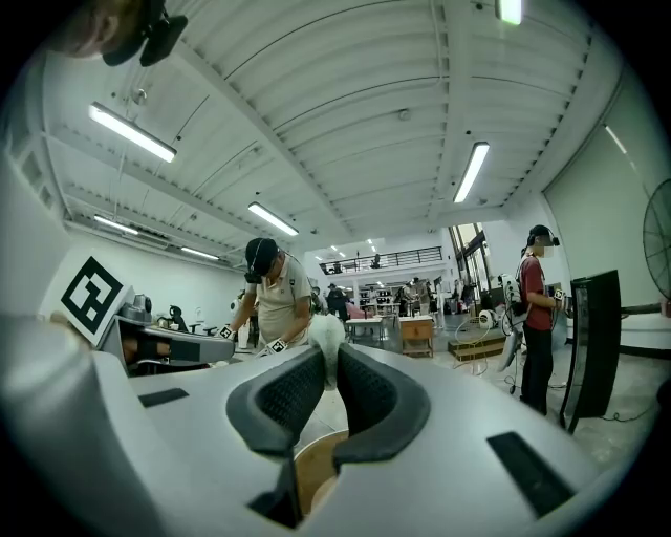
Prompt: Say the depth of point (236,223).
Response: It's roughly 2.737 m from the lens.

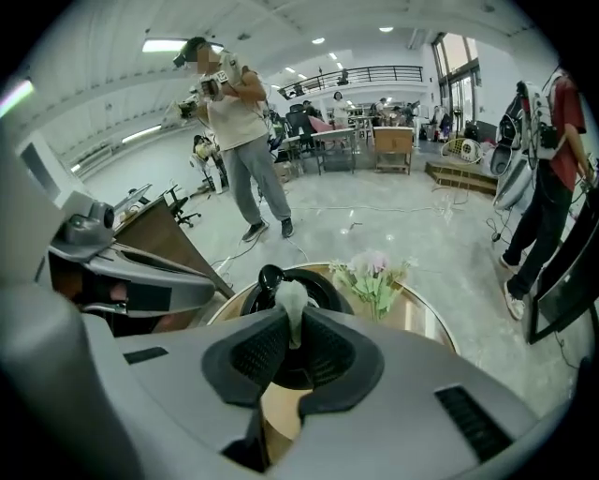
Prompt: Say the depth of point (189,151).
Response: It's roughly 3.770 m from the lens.

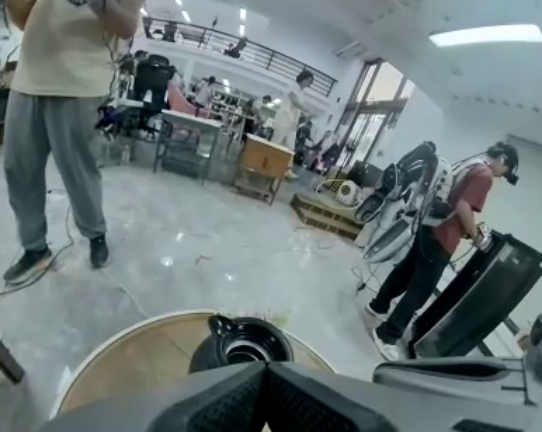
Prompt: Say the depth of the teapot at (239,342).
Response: It's roughly 0.218 m from the lens.

